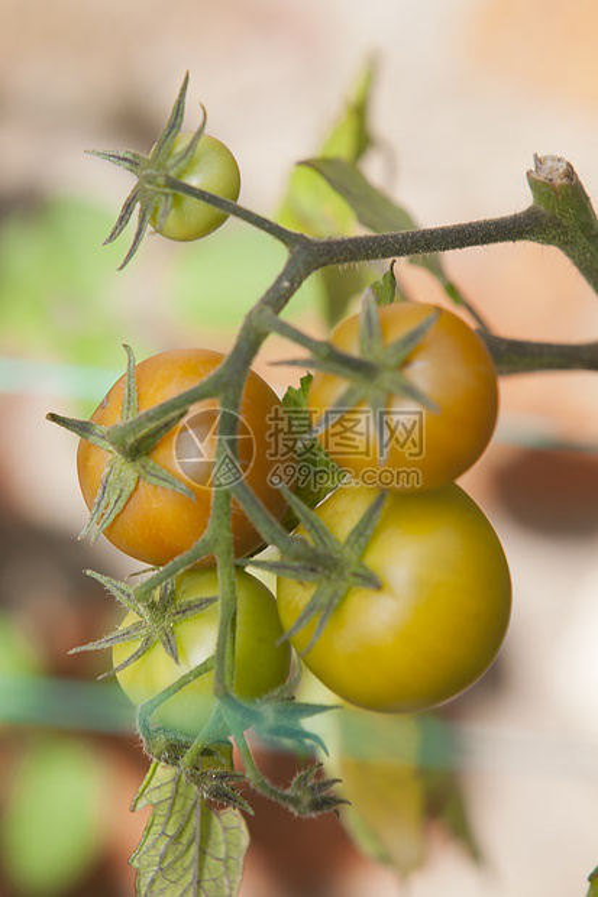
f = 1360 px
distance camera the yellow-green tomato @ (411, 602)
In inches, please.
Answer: 10.7
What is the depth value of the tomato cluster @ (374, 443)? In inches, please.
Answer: 10.2
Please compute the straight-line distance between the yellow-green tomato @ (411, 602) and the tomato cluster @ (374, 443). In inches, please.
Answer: 1.4
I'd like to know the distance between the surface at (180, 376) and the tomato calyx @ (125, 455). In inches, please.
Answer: 0.8
